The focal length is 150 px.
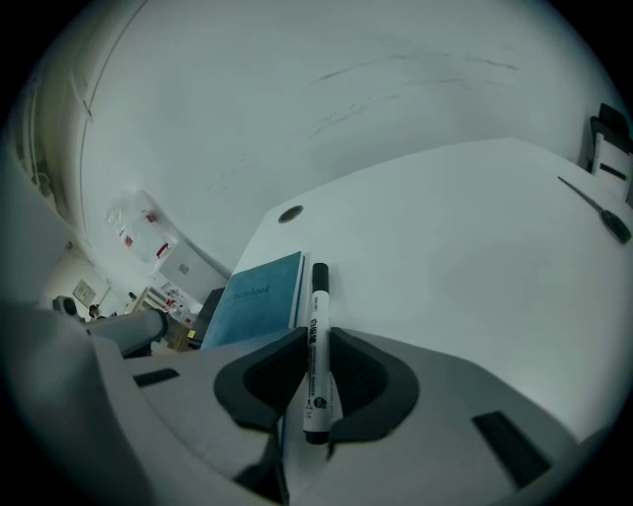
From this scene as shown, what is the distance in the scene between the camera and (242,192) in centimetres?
62.0

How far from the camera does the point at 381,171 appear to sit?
30.9cm

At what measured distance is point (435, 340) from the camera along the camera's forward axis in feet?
0.264

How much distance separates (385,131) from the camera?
16.94 inches

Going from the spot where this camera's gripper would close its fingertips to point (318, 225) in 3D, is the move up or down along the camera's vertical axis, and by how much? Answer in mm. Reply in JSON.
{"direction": "up", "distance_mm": 100}

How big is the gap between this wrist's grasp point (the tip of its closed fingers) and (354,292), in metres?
0.055

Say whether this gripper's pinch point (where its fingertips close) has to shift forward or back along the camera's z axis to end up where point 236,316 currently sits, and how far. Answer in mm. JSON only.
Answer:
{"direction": "forward", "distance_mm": 58}

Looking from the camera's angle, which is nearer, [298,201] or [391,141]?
[298,201]

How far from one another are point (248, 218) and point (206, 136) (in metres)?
0.430

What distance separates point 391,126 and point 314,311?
0.646m

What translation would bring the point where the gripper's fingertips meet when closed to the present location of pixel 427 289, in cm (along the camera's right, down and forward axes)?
(9.9, -2.3, 0.2)

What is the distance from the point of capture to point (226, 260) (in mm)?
933

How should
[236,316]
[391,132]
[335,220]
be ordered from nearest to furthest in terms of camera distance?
[236,316] < [335,220] < [391,132]

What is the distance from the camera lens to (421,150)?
1.477 feet

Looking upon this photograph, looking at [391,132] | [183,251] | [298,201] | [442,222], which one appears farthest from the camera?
[183,251]

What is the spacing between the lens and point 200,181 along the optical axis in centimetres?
57.7

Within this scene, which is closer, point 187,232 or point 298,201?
point 298,201

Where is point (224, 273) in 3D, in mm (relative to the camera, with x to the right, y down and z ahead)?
(-724, 153, 1026)

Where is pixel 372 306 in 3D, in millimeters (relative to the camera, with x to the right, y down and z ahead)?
(46, 46, 121)

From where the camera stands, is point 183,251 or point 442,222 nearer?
point 442,222

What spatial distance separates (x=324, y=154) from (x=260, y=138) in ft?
0.847

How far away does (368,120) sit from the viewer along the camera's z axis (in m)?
0.411

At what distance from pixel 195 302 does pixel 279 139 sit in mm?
1073

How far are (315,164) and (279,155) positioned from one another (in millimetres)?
146

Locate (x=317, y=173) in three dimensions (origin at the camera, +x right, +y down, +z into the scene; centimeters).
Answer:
(-0.3, -32.1, 55.8)

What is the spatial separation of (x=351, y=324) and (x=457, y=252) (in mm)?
122

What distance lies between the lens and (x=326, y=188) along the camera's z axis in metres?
0.369
